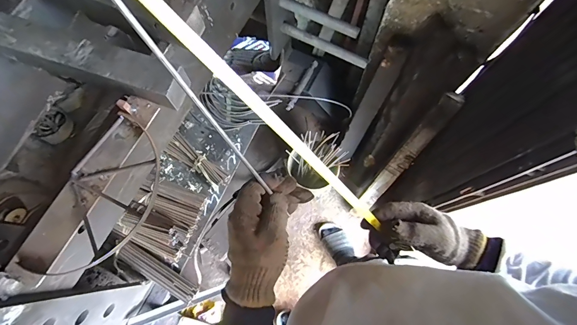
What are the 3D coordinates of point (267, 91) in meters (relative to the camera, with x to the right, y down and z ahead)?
(-0.070, -0.236, 1.096)

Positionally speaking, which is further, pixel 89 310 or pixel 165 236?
pixel 165 236

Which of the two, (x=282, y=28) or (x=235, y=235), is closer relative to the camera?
(x=235, y=235)

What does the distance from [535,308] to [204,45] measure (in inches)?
12.35

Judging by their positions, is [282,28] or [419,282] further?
[282,28]

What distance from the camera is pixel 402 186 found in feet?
3.787

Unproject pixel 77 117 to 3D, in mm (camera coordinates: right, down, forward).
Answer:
(-942, -198, 1461)

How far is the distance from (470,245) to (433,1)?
645mm

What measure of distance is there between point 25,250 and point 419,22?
0.971 metres

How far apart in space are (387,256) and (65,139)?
150.8cm

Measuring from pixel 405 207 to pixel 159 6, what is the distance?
38.1 cm

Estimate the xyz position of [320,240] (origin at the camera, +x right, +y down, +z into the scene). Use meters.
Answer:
(0.131, 0.318, 1.334)

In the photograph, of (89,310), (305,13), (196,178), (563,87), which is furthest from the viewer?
(196,178)

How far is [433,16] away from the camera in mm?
852

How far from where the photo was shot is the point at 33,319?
0.477 metres

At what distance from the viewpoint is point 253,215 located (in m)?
0.379

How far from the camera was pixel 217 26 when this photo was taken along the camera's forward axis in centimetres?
62.1

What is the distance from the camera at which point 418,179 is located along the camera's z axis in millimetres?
1062

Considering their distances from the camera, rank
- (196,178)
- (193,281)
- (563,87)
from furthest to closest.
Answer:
(193,281)
(196,178)
(563,87)

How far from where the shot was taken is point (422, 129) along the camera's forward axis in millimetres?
1009

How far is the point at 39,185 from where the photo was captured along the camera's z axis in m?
1.447

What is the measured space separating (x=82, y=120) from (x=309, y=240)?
1144 mm

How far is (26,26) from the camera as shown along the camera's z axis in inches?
18.26
